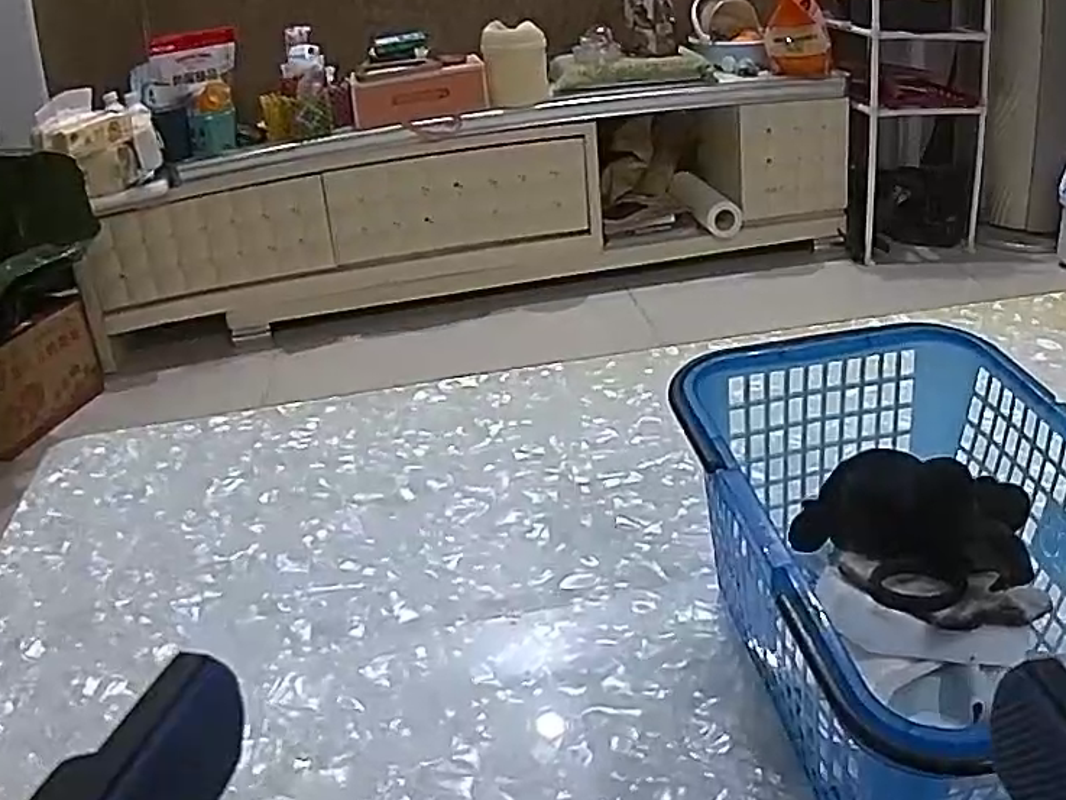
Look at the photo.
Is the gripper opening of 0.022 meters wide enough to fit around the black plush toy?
no
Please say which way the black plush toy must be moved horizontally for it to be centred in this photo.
left
